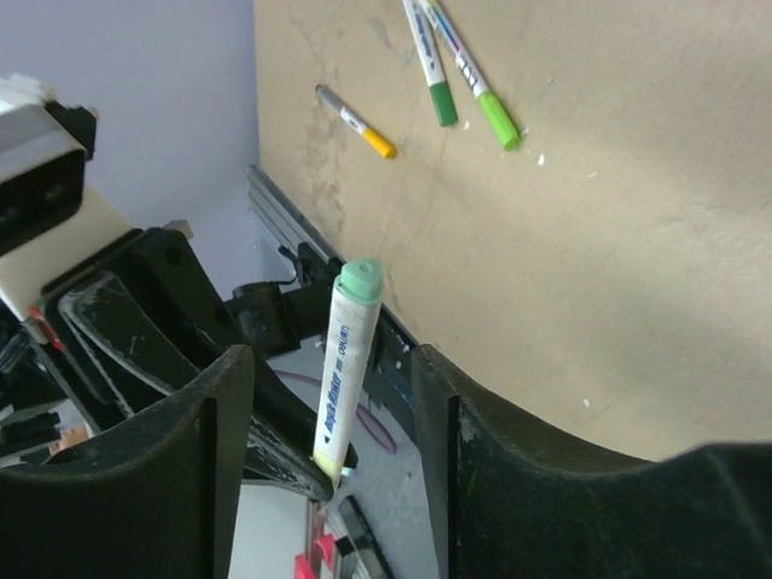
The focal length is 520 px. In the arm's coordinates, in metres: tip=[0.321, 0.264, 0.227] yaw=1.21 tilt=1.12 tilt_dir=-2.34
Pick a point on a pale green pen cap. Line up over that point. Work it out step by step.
Pale green pen cap: at (358, 282)
Going straight down, the gripper lands at: (748, 219)
Gap right in the picture ≈ 0.006 m (measured parallel to the ground, though from here the point appears left of the landing spot)
Gap up in the picture ≈ 0.024 m (measured parallel to the ground, though from here the point appears below the landing spot)
Picture right, in the arm's axes = (cos(yaw), sin(yaw)) = (cos(1.21), sin(1.21)) = (0.353, 0.936)
Picture up, in the arm's axes = (-sin(yaw), cos(yaw)) = (-0.936, 0.353)
Move = gap right · picture right + gap up · picture up = 0.006 · (0.353, 0.936) + 0.024 · (-0.936, 0.353) = (-0.020, 0.014) m
Goal = tip + move = (0.321, 0.264) + (-0.020, 0.014) = (0.301, 0.278) m
Distance to move = √((-0.020)² + 0.014²) = 0.024 m
Lined up before the move (within 0.02 m)? 0.024 ≥ 0.02, so no
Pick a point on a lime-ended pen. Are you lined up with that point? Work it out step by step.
Lime-ended pen: at (503, 127)
Going straight down, the gripper lands at: (748, 219)
Gap right in the picture ≈ -0.146 m
Gap up in the picture ≈ 0.013 m
Picture right, in the arm's axes = (cos(yaw), sin(yaw)) = (cos(1.21), sin(1.21)) = (0.353, 0.936)
Picture up, in the arm's axes = (-sin(yaw), cos(yaw)) = (-0.936, 0.353)
Move = gap right · picture right + gap up · picture up = -0.146 · (0.353, 0.936) + 0.013 · (-0.936, 0.353) = (-0.064, -0.132) m
Goal = tip + move = (0.321, 0.264) + (-0.064, -0.132) = (0.257, 0.132) m
Distance to move = √((-0.064)² + (-0.132)²) = 0.147 m
Lined up (within 0.02 m)? 0.147 ≥ 0.02, so no
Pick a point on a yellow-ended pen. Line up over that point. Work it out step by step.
Yellow-ended pen: at (386, 150)
Going straight down, the gripper lands at: (748, 219)
Gap right in the picture ≈ -0.284 m
Gap up in the picture ≈ -0.033 m (measured parallel to the ground, though from here the point appears above the landing spot)
Picture right, in the arm's axes = (cos(yaw), sin(yaw)) = (cos(1.21), sin(1.21)) = (0.353, 0.936)
Picture up, in the arm's axes = (-sin(yaw), cos(yaw)) = (-0.936, 0.353)
Move = gap right · picture right + gap up · picture up = -0.284 · (0.353, 0.936) + (-0.033) · (-0.936, 0.353) = (-0.069, -0.277) m
Goal = tip + move = (0.321, 0.264) + (-0.069, -0.277) = (0.252, -0.013) m
Distance to move = √((-0.069)² + (-0.277)²) = 0.285 m
Lined up before the move (within 0.02 m)? 0.285 ≥ 0.02, so no
